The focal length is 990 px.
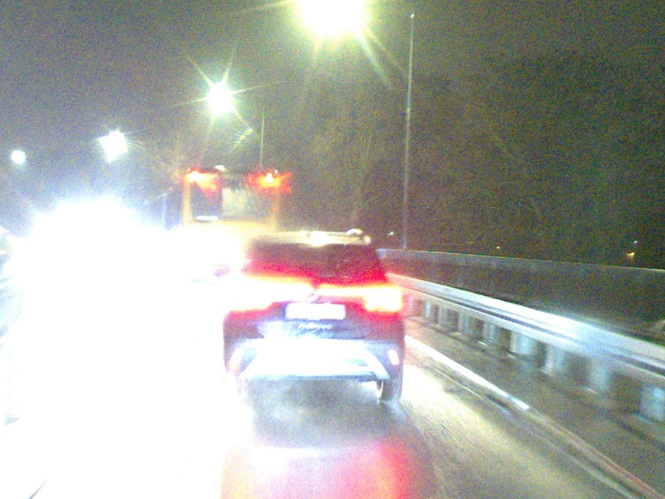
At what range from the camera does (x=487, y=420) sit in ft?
26.5

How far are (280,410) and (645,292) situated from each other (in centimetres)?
871

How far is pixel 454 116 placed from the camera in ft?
136

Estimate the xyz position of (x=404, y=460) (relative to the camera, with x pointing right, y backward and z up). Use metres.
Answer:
(0.59, -8.16, -1.66)

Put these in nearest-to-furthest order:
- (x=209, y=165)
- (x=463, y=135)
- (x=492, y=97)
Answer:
(x=209, y=165), (x=492, y=97), (x=463, y=135)

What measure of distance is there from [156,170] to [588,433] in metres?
53.1

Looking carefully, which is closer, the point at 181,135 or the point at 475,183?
the point at 475,183

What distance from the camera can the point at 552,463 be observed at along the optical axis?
22.0 ft

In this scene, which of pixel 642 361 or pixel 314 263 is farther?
pixel 314 263

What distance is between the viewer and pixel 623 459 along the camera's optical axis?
6.62 metres

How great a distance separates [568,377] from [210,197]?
51.5 ft

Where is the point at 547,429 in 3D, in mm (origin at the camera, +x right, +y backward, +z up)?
(1730, -7941, -1381)

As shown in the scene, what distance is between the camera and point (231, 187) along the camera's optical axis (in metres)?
24.6

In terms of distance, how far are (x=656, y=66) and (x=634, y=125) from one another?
6.66ft

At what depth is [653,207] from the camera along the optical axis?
34.3 metres

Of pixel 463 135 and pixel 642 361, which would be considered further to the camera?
pixel 463 135

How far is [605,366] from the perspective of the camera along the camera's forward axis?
9121 mm

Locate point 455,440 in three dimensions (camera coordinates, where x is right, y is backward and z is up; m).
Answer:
(0.92, -7.36, -1.35)

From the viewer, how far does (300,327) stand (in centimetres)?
823

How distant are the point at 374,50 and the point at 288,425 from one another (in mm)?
31735

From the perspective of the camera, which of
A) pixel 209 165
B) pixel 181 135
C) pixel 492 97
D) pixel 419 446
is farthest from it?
pixel 181 135

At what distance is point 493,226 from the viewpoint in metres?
32.2

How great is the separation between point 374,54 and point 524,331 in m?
27.8
